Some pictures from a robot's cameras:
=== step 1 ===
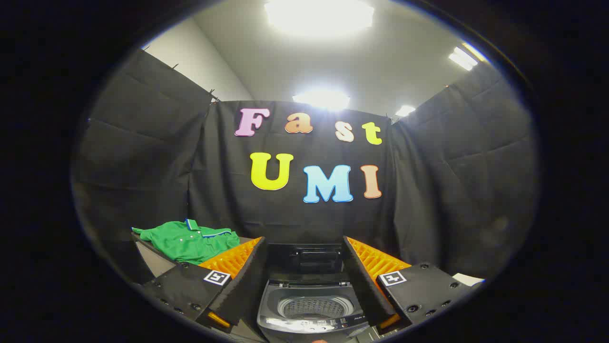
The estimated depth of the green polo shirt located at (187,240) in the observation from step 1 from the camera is 0.333 meters.
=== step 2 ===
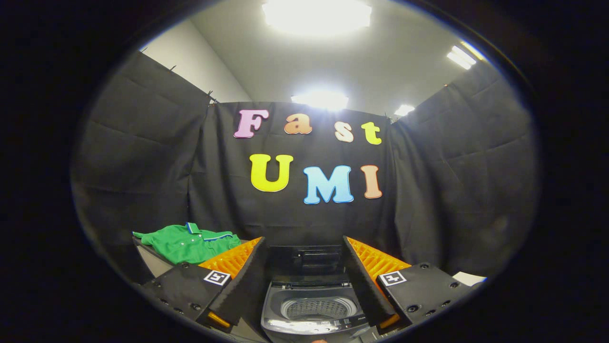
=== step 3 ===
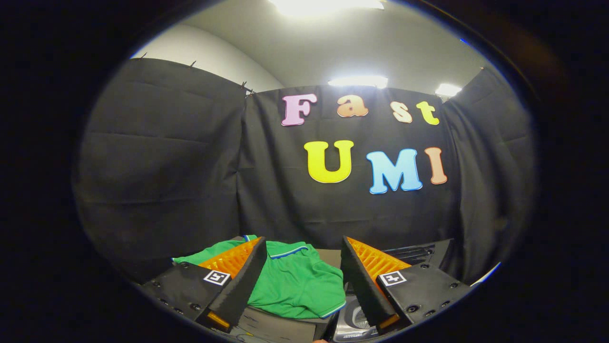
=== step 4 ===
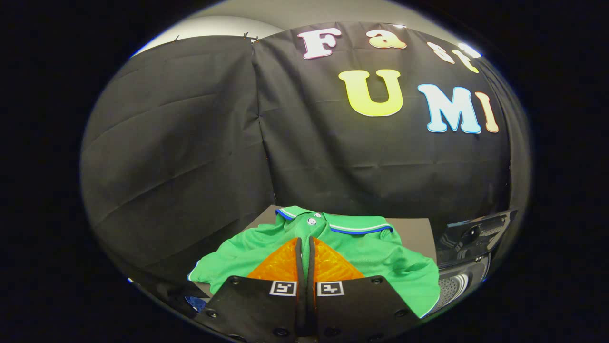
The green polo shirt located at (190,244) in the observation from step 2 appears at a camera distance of 0.330 meters.
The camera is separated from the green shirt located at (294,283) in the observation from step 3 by 0.249 meters.
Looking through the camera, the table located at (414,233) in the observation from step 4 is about 0.231 meters away.
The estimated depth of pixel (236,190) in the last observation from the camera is 0.694 meters.
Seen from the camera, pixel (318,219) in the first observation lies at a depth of 1.081 meters.
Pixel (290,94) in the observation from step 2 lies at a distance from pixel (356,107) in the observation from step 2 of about 1.383 meters.
